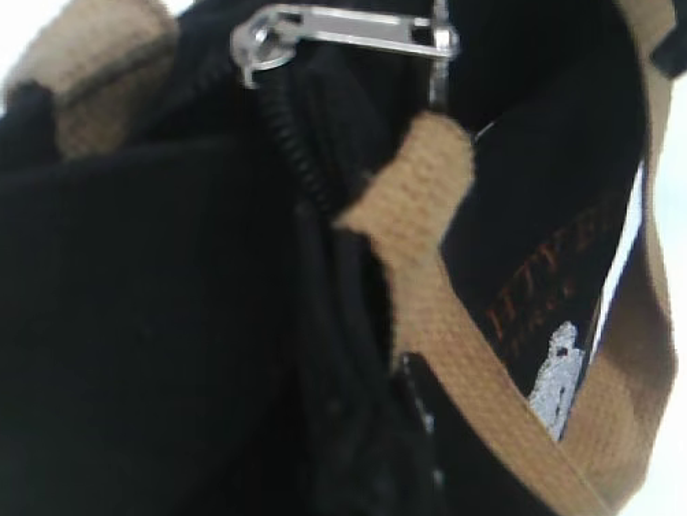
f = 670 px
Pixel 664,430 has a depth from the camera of 0.241 m.
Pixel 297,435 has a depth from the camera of 0.088 m.
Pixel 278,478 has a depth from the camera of 0.080 m.
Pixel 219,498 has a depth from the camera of 0.076 m.
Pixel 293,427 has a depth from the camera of 0.090 m.
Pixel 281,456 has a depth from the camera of 0.084 m.
